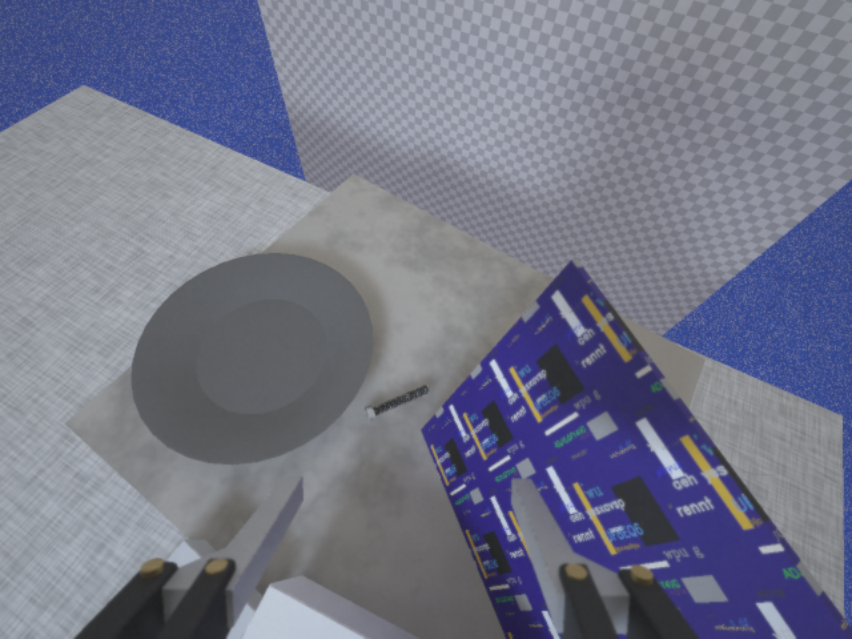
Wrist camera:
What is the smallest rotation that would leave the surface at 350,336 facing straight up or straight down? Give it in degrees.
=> 23°
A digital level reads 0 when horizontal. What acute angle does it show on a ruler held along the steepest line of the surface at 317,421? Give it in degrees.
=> 23°
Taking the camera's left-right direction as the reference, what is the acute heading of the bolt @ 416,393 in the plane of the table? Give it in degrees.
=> 25°
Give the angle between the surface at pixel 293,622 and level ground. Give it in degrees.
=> 0°
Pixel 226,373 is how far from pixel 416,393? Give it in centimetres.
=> 15 cm
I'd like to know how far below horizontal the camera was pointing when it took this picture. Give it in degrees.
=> 60°
